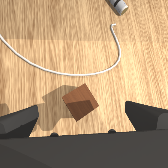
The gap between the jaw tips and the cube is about 31 mm.
